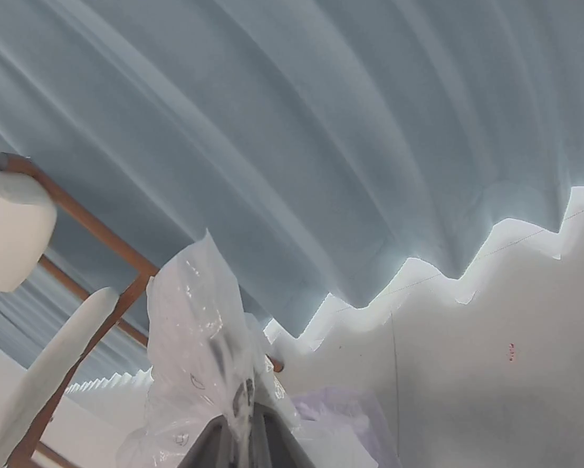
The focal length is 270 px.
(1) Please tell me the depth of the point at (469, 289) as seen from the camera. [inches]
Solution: 19.5
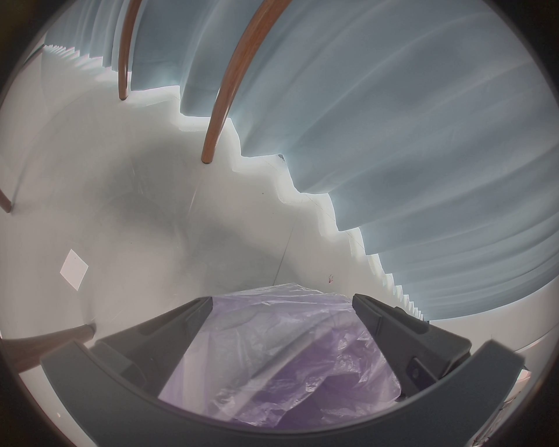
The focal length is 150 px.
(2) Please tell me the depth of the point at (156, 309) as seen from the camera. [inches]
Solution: 7.8
